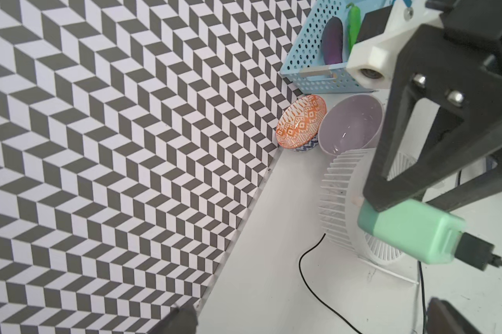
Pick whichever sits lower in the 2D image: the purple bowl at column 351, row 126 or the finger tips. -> The finger tips.
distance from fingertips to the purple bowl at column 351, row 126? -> 39.6 centimeters.
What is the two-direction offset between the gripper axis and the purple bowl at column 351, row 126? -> Right by 12.3 centimeters, down by 6.5 centimeters.
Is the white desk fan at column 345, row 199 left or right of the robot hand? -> Right.
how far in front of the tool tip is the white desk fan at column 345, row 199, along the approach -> 17.3 centimeters.
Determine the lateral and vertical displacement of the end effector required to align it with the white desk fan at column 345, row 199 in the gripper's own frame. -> Right by 7.0 centimeters, down by 7.4 centimeters.
